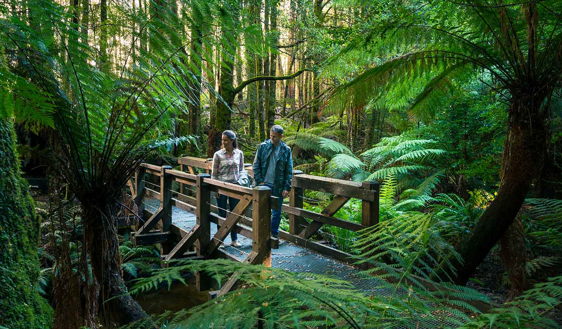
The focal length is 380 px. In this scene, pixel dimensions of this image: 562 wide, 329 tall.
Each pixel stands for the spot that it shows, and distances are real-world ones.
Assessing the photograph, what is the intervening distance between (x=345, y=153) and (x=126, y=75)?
7.78 meters

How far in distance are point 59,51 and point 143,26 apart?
0.56m

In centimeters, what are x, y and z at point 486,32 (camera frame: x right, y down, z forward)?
(181, -116, 324)

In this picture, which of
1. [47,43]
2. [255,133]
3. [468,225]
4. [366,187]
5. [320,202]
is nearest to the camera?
[47,43]

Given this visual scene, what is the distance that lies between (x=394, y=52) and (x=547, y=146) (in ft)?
6.98

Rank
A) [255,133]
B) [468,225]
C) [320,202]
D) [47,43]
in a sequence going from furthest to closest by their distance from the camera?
[255,133] > [320,202] > [468,225] > [47,43]

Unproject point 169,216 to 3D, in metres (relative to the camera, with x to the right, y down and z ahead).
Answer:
(-1.91, 0.88, 6.61)

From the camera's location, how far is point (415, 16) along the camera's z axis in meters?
3.75

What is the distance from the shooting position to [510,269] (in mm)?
3573

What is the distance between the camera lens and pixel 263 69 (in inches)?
529

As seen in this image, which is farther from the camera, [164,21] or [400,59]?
[400,59]

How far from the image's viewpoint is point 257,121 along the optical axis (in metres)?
15.5

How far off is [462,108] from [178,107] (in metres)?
7.26

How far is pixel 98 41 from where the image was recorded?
3.26 metres

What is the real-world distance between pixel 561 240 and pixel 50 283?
6422 millimetres

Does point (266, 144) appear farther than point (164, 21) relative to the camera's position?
Yes

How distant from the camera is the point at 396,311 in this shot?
163 cm

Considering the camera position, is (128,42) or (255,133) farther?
(255,133)

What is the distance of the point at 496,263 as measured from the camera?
533 cm

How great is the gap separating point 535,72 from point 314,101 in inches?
98.2

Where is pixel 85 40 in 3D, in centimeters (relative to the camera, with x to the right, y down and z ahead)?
(-143, -91, 279)

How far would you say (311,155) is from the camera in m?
13.5

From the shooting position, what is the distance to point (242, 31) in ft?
8.66
